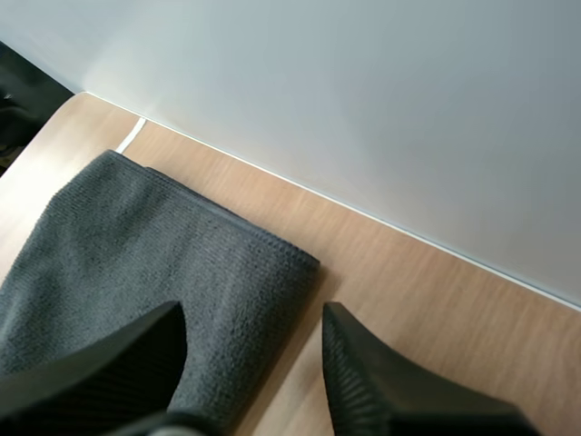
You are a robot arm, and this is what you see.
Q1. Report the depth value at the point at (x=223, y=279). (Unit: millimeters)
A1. ~175 mm

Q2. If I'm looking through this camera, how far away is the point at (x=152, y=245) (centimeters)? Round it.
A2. ~22 cm

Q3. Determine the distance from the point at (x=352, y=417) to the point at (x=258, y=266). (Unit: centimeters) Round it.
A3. ~9 cm

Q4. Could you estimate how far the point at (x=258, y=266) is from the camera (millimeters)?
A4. ~166 mm

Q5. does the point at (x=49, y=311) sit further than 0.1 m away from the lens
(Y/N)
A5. Y

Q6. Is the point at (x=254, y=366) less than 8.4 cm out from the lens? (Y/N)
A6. N

